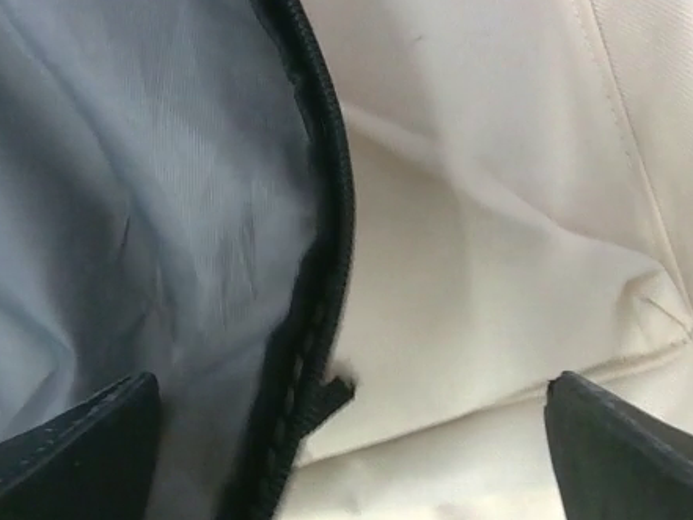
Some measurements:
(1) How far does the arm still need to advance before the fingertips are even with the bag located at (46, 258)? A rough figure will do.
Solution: 4cm.
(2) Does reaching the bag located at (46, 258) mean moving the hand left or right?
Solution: Left.
